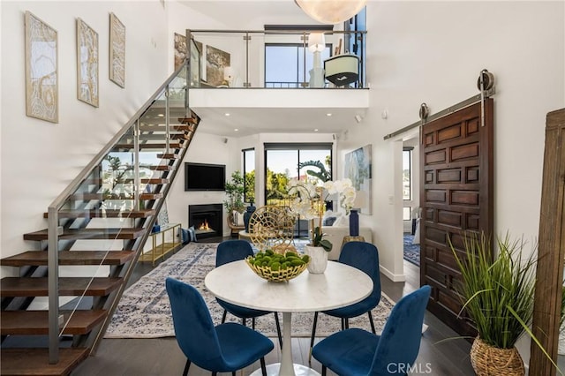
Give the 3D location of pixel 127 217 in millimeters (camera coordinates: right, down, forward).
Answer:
(-1678, 320, 3170)

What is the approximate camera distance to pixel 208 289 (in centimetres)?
163

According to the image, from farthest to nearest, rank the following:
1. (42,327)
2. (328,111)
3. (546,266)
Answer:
1. (328,111)
2. (42,327)
3. (546,266)

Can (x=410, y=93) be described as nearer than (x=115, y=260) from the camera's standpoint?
No

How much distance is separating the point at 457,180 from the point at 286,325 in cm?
199

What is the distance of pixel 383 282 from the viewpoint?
4.20 meters

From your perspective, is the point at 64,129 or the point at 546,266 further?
the point at 64,129

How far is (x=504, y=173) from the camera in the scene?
2176 millimetres

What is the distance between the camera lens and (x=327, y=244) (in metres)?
1.95

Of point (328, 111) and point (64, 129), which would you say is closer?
point (64, 129)

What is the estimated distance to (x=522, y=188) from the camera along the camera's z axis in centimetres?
201

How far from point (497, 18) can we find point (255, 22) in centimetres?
750

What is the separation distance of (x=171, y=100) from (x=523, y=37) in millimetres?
4513

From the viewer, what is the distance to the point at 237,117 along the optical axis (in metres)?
6.20

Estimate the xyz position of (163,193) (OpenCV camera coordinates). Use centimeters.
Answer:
(-166, 8, 410)

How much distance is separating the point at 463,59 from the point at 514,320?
7.03ft

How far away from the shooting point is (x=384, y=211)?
4598 millimetres

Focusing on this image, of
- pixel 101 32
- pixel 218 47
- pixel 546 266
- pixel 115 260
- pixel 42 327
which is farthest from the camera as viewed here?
pixel 218 47

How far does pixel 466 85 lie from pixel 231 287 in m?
2.58

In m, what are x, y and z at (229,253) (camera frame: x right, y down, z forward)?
(-0.47, 0.57, 2.55)

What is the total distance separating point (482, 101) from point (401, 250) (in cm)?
254

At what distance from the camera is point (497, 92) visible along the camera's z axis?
2246mm

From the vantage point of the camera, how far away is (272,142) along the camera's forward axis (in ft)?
26.8
